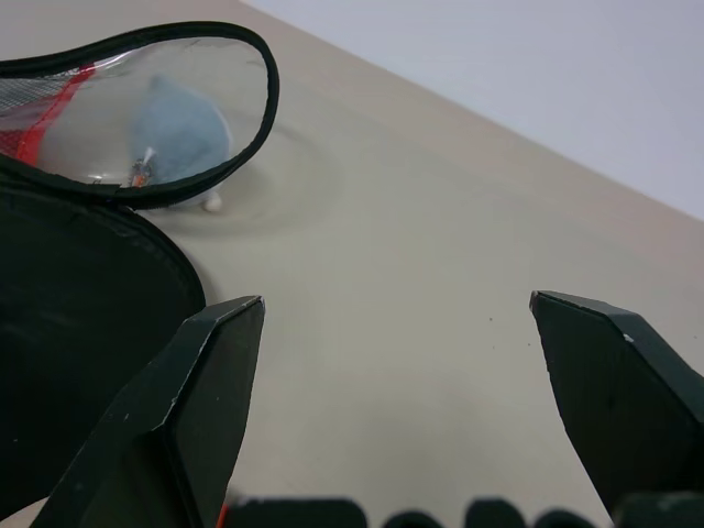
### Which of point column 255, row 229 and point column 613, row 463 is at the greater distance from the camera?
point column 255, row 229

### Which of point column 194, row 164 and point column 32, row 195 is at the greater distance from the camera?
point column 194, row 164

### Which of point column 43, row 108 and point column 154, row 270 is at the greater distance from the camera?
point column 43, row 108

